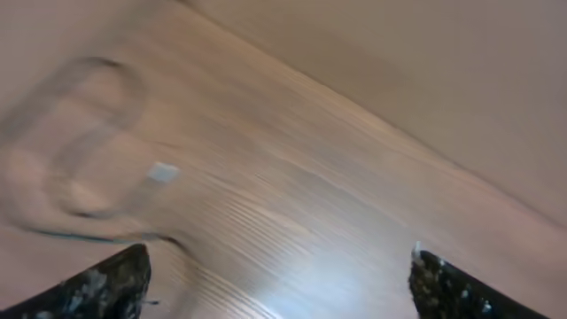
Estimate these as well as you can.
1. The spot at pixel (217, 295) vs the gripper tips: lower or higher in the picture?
Lower
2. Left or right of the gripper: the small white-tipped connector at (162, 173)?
Left
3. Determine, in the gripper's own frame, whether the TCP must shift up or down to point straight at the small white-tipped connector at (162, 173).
Down
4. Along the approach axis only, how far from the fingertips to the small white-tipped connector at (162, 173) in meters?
0.319 m
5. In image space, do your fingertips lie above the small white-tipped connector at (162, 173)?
No
